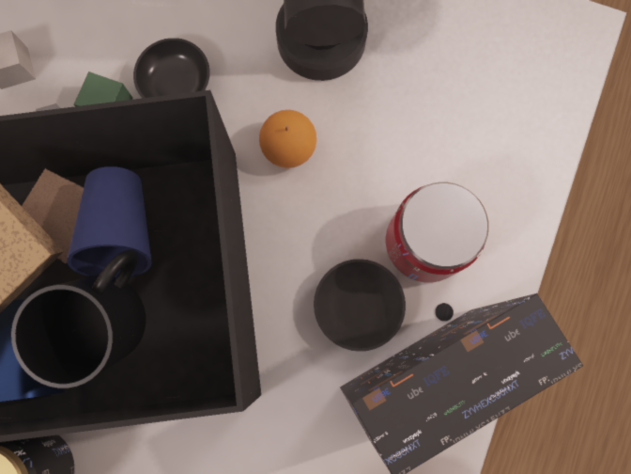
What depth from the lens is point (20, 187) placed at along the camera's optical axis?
0.67 m

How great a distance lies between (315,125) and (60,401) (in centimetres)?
39.5

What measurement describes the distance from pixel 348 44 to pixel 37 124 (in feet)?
1.07

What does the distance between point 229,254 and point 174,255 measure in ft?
0.57

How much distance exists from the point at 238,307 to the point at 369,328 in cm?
17.7

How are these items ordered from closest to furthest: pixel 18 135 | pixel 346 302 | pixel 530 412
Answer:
pixel 18 135
pixel 346 302
pixel 530 412

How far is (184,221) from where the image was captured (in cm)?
66.5

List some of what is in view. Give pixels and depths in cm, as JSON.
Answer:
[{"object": "cube", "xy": [5, 59], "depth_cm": 65.8}, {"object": "bowl", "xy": [360, 305], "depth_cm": 64.9}, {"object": "coin", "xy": [444, 311], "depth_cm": 65.0}, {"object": "box", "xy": [459, 380], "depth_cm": 44.8}]

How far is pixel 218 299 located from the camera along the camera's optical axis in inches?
25.60

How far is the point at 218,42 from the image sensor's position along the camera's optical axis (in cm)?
70.5

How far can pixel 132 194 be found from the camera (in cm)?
53.3

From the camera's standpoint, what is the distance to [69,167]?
25.34 inches

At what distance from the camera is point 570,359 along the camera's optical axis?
1.481 feet

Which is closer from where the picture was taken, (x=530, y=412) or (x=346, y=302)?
(x=346, y=302)

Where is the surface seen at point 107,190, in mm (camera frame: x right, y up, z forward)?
(-176, 39, 522)

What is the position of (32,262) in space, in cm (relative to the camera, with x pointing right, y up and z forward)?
(-23.7, -2.2, 51.5)

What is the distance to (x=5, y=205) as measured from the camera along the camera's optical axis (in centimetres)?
51.3
